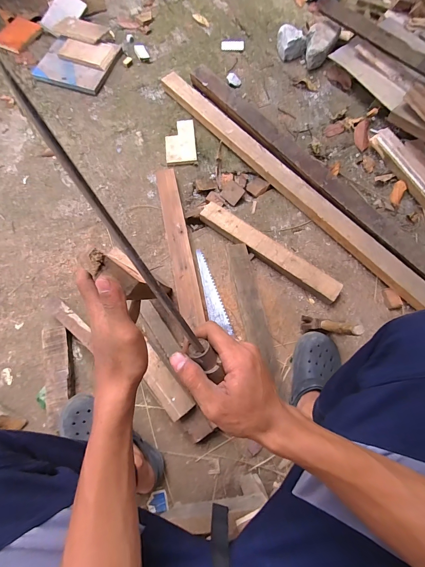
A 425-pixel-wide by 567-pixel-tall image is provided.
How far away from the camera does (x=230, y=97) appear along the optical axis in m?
1.018

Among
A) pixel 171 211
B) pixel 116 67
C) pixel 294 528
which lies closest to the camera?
pixel 294 528

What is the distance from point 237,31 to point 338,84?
0.454 meters

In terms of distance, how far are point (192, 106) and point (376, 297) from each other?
2.804ft

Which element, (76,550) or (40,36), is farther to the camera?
(40,36)

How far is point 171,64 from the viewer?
1.130m

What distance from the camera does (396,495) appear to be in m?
0.266

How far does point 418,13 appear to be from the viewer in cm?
109.3

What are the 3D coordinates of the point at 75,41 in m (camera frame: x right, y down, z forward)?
(-0.499, -0.882, 1.082)

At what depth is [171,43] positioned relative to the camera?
1.157 metres

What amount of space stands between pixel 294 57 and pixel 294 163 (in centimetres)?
47.8

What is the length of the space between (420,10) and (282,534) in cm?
161.1

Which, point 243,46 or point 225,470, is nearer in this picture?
point 225,470

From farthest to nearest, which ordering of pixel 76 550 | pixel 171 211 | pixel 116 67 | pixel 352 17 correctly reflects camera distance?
pixel 116 67, pixel 352 17, pixel 171 211, pixel 76 550

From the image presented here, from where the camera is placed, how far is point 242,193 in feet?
3.163

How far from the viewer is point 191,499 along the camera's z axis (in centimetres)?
70.4

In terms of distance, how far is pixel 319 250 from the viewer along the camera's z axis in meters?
0.891

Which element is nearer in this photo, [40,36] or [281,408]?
[281,408]

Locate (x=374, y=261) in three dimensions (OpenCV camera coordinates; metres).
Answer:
(0.450, -0.061, 0.842)

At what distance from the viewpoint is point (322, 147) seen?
102.8 centimetres

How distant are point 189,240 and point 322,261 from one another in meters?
0.397

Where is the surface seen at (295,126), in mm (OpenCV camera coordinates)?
(286, -543, 1043)

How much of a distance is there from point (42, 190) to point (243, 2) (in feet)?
3.581
